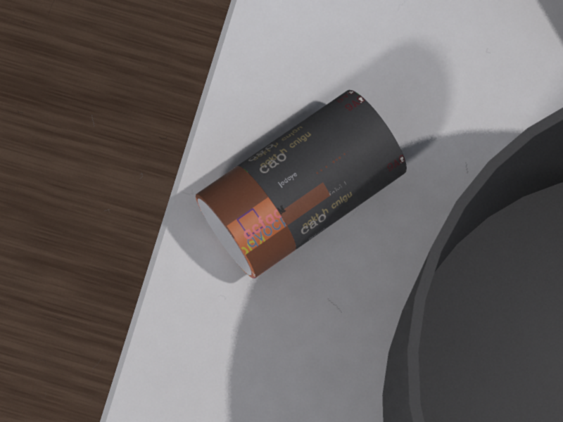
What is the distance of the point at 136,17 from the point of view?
4.814ft

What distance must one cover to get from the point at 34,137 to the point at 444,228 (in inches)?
39.23

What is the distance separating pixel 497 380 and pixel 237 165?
10.9cm

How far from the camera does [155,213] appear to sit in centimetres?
142.9

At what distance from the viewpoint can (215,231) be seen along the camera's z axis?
56.3 cm

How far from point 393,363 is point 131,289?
899 millimetres

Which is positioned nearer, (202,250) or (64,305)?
(202,250)

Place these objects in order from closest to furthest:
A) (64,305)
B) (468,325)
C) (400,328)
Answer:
1. (400,328)
2. (468,325)
3. (64,305)

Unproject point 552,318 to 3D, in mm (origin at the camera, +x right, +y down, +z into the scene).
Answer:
(89, 35, 565)

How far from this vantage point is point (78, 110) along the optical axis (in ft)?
4.745

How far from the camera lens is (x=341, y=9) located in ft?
1.940

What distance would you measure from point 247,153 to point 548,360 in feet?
0.394

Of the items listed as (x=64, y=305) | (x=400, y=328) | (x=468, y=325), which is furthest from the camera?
(x=64, y=305)

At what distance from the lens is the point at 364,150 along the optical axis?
54.7 centimetres

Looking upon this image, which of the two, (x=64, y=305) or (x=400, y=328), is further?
(x=64, y=305)

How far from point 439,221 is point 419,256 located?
0.014 metres

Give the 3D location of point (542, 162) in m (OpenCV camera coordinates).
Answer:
(0.080, -0.015, 0.533)

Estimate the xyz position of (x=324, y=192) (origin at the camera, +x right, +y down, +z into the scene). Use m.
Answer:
(0.014, -0.006, 0.545)

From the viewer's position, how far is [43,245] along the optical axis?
4.655ft

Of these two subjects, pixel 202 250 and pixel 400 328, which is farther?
pixel 202 250

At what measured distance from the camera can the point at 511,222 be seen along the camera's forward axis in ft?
1.877

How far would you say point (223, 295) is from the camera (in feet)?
1.859

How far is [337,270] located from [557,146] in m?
0.090
